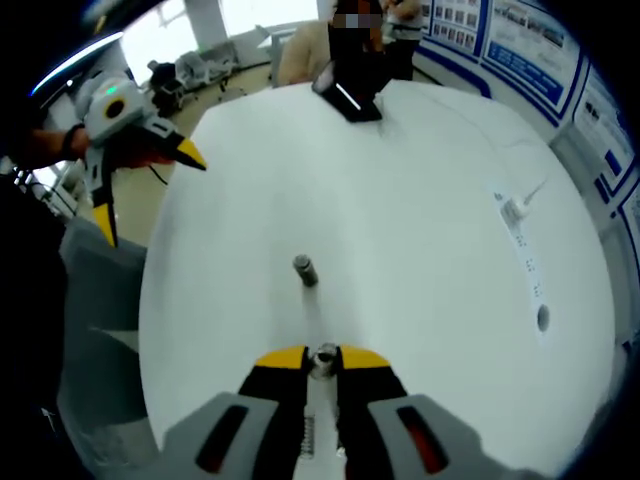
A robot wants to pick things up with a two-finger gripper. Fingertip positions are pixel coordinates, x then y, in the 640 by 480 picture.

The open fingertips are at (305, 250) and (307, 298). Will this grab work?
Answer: Yes

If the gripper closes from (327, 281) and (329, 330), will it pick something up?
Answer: No

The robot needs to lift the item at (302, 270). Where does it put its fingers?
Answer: [[286, 275], [326, 269]]

